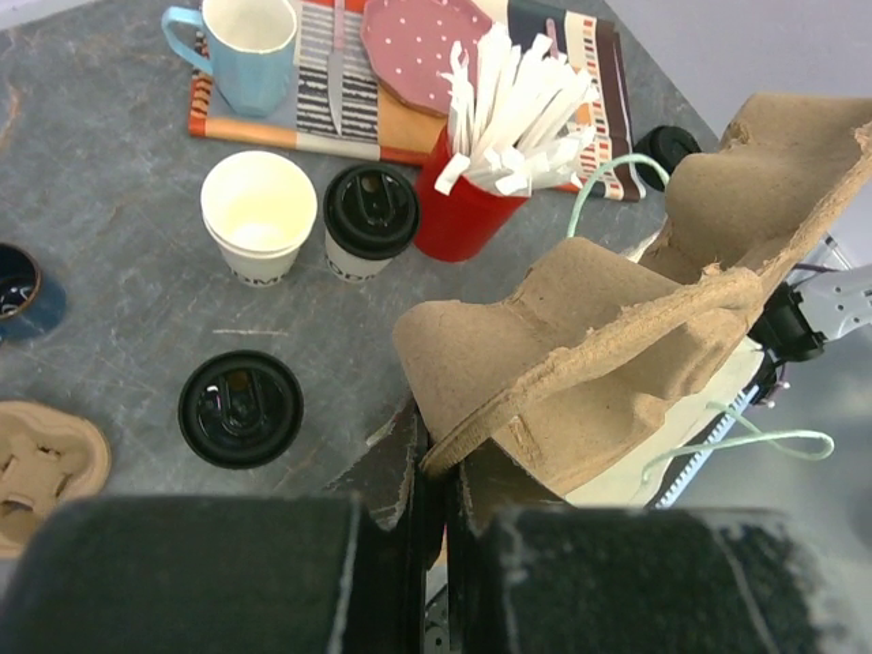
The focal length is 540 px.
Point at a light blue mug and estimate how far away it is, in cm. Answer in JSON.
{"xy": [247, 55], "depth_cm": 48.2}
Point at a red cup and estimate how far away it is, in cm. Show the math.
Location: (465, 218)
Endpoints: (419, 177), (490, 238)
Apparent span = sqrt((490 - 419)**2 + (238 - 177)**2) = 94 px
Actual span ~ 9.6 cm
Depth = focal length * actual span / apparent span = 540 * 9.6 / 94 = 55.1 cm
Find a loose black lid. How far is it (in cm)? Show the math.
Location: (241, 406)
Endpoints: (179, 410), (303, 410)
Apparent span = 303 - 179 = 124 px
Actual span ~ 8.7 cm
Depth = focal length * actual span / apparent span = 540 * 8.7 / 124 = 37.9 cm
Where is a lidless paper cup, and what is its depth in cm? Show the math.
Location: (259, 211)
Endpoints: (203, 185), (304, 242)
Apparent span = sqrt((304 - 203)**2 + (242 - 185)**2) = 116 px
Actual span ~ 8.8 cm
Depth = focal length * actual span / apparent span = 540 * 8.8 / 116 = 41.0 cm
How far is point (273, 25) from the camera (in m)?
0.514
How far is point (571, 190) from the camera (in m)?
0.693
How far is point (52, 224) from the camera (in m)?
0.494
